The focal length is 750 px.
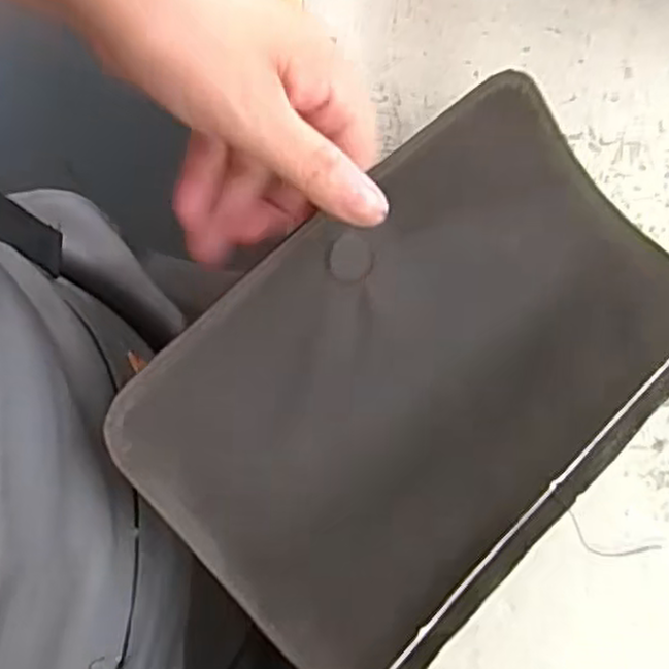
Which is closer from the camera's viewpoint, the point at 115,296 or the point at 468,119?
the point at 468,119

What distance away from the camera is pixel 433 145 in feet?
0.97

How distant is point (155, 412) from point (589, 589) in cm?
17.7

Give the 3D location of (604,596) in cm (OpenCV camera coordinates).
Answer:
(10.3, 9.9, 29.3)

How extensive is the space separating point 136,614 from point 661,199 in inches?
11.23

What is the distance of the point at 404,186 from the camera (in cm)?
28.9

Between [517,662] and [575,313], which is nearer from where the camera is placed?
[517,662]

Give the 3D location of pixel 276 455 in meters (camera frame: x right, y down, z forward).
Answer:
(-0.022, 0.046, 0.286)

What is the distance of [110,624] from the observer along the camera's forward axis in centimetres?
27.4

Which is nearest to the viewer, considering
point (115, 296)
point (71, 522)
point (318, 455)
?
point (71, 522)

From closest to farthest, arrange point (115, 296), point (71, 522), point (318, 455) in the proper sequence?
point (71, 522) → point (318, 455) → point (115, 296)

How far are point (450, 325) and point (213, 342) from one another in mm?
97

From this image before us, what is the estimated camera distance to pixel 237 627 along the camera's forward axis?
1.331 ft

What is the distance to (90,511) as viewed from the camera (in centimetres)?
27.2

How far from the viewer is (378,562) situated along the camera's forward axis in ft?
0.94

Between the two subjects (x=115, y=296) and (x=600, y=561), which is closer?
(x=600, y=561)

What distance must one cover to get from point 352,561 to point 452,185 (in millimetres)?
152

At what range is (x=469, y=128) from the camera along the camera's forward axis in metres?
0.30

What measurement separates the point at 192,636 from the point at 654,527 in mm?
211

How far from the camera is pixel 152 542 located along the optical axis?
11.97 inches

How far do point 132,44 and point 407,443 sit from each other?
0.18 metres

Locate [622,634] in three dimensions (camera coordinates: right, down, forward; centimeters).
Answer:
(10.8, 11.3, 29.1)

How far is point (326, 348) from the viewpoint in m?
0.29
